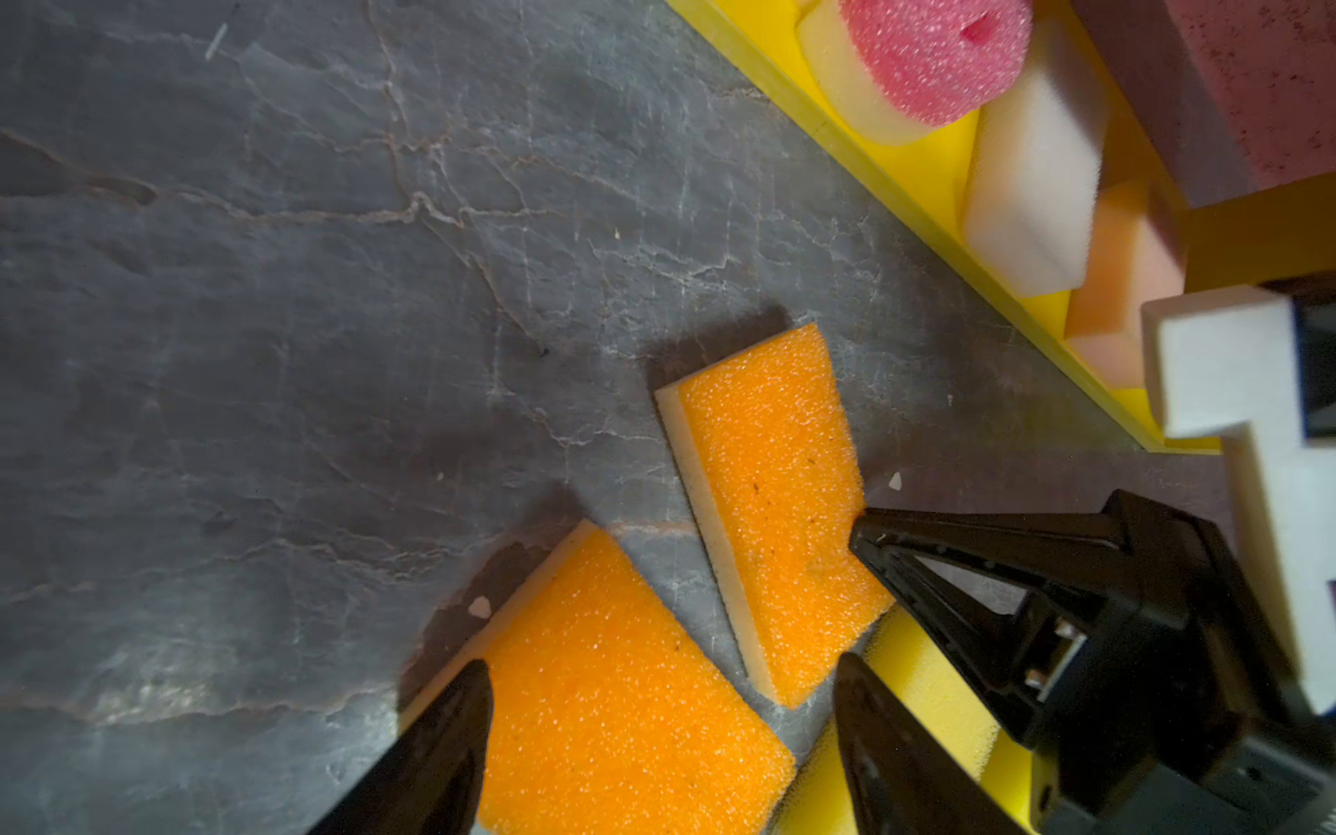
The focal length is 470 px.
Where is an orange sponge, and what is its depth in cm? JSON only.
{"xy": [753, 415], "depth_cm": 16.3}
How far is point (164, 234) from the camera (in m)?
0.108
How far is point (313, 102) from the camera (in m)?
0.121
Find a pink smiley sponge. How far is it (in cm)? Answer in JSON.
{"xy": [911, 62], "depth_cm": 16.9}
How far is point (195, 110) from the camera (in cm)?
11.1
